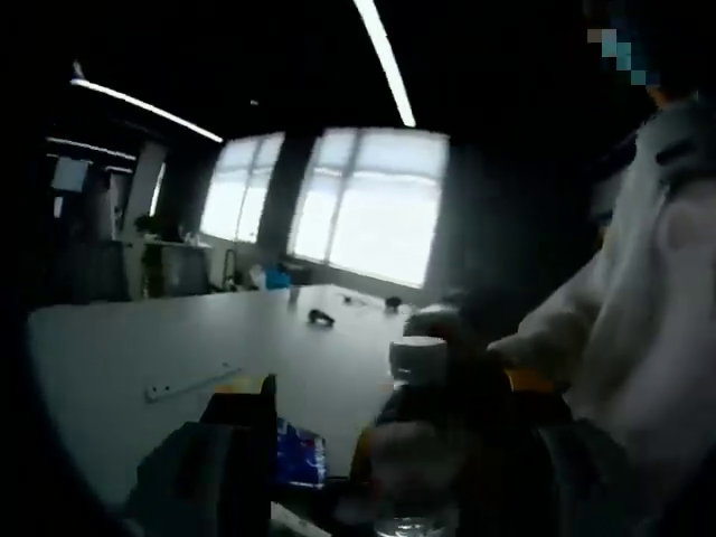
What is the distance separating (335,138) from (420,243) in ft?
5.95

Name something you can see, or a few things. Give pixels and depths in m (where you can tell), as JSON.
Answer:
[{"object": "pale cap", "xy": [417, 358]}, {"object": "white table", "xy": [134, 336]}, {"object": "pale strip", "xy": [190, 383], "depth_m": 0.366}, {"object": "blue packet", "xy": [295, 453], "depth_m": 0.274}, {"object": "clear plastic bottle", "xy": [412, 448]}]

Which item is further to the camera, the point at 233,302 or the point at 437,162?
the point at 437,162

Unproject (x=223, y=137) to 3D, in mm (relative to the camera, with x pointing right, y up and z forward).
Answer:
(-2865, 2522, 3141)

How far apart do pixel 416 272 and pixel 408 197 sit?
855 millimetres

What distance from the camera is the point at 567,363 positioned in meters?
0.23

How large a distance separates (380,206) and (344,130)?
1248mm

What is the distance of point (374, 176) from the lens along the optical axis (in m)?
2.68

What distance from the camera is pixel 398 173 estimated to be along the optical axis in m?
2.62

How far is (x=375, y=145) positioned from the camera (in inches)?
104.91

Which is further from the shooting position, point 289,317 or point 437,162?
point 437,162

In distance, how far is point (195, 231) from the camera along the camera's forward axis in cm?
334.7

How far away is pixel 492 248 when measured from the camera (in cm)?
231.1

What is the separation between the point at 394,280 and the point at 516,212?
5.112 ft

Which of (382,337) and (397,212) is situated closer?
(382,337)

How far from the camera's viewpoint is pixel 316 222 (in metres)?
2.84

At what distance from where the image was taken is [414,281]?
2593mm

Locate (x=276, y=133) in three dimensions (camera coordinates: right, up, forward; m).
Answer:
(-1.580, 2.175, 2.980)
